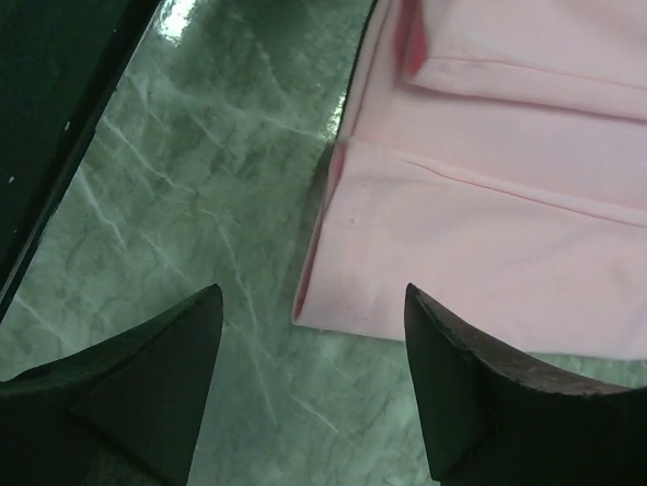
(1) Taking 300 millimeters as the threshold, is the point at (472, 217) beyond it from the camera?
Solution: no
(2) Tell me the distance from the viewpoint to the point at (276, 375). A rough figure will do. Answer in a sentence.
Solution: The point at (276, 375) sits 191 millimeters from the camera.
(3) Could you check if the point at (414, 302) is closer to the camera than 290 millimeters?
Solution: yes
